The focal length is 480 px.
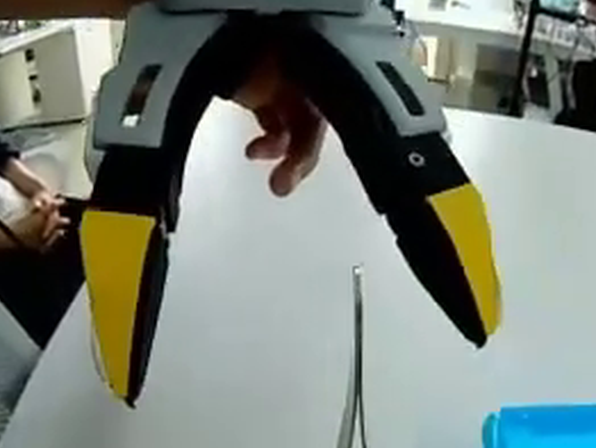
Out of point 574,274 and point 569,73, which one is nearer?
point 574,274

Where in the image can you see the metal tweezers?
(353, 383)

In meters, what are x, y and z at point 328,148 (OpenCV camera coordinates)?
(0.034, -0.088, 0.558)

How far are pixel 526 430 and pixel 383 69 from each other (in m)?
0.16

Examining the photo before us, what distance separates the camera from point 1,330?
10.44 inches

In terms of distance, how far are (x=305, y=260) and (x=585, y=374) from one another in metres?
0.22

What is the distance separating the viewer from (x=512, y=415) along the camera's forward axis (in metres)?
0.18

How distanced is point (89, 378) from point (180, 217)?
0.622 ft

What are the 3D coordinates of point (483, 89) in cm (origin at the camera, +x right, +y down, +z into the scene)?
(106.5, -83.6, 264.5)

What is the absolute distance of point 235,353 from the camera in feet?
0.93

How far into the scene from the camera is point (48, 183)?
0.96 m

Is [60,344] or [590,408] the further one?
[60,344]

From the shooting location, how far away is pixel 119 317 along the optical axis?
11.7 cm

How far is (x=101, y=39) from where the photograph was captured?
3232mm

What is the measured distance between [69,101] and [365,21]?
3.48 meters

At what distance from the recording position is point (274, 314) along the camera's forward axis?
313 mm

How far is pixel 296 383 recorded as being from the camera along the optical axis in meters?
0.26
